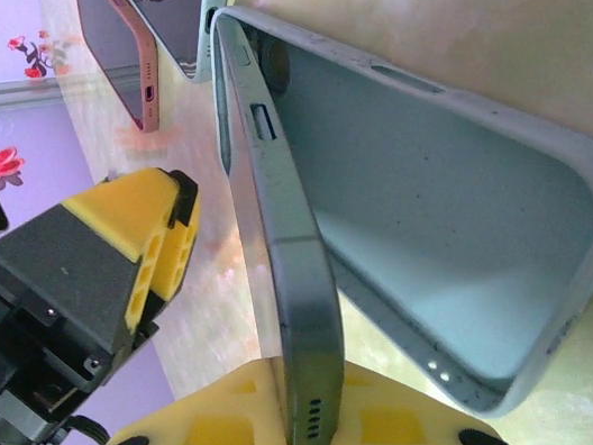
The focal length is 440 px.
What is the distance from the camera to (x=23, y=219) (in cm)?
69.0

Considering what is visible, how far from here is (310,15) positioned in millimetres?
134

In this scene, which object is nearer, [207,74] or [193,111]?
[207,74]

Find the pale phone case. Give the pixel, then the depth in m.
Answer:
(428, 224), 0.113 m

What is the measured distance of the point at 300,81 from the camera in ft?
0.460

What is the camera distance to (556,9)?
77 mm

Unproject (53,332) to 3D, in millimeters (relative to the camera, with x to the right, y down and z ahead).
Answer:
(-96, 43, 171)

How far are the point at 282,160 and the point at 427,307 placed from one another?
69mm

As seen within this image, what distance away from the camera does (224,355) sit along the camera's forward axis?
0.323 metres

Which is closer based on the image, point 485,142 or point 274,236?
point 274,236

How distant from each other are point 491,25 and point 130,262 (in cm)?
13.5

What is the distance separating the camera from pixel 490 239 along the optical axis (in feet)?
0.327

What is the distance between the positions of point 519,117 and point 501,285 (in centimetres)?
3.9

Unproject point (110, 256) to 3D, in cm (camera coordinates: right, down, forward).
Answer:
(-6.8, 1.3, 15.9)

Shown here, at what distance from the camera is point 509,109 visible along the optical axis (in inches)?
3.49

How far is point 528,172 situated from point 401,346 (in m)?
0.066

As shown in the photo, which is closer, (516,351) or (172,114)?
(516,351)

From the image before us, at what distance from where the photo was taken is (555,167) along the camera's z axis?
0.082 meters
